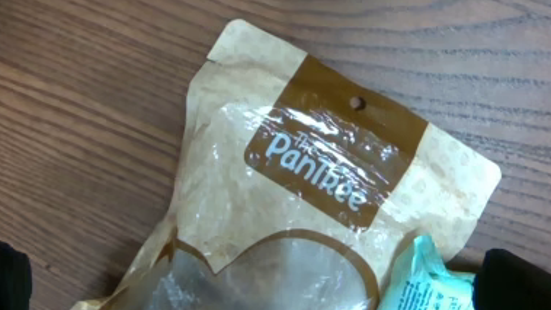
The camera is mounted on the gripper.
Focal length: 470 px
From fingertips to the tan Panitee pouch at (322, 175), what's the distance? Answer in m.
0.132 m.
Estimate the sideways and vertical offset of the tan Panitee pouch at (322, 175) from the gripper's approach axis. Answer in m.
0.036 m to the right; 0.057 m down.
